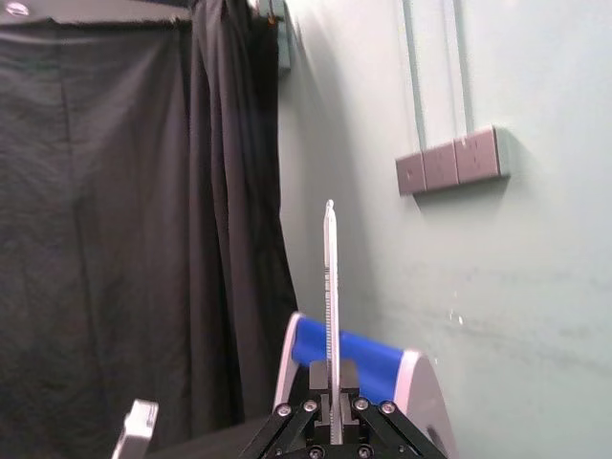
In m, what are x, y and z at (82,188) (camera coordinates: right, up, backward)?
(-0.726, 0.149, -1.194)

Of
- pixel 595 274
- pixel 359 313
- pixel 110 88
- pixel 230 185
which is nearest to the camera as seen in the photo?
pixel 595 274

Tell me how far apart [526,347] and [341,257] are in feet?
1.977

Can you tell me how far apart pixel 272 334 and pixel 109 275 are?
566mm

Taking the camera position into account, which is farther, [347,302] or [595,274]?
[347,302]

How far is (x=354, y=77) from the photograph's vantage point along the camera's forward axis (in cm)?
105.6

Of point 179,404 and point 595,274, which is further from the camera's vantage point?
point 179,404

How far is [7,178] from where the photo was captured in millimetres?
1157

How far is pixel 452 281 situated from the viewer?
32.13 inches

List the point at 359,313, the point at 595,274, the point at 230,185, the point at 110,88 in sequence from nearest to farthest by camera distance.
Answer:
the point at 595,274 < the point at 230,185 < the point at 359,313 < the point at 110,88

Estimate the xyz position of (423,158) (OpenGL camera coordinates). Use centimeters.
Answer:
(24.4, 16.6, -80.9)

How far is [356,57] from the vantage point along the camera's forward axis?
1.039 m

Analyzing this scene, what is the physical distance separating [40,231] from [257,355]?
79.3 centimetres

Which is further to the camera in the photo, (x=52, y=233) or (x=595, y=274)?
(x=52, y=233)

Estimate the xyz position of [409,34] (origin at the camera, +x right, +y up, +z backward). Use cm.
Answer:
(22.8, 45.9, -85.5)

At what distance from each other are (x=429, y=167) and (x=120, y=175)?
96.9 centimetres

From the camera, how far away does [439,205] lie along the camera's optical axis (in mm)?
830

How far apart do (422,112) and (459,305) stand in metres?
0.435

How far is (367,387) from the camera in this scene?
45.7 cm

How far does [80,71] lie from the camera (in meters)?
1.203

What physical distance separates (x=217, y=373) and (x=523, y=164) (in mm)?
947

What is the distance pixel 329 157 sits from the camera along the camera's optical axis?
1.201 metres

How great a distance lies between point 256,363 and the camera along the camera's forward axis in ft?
3.371
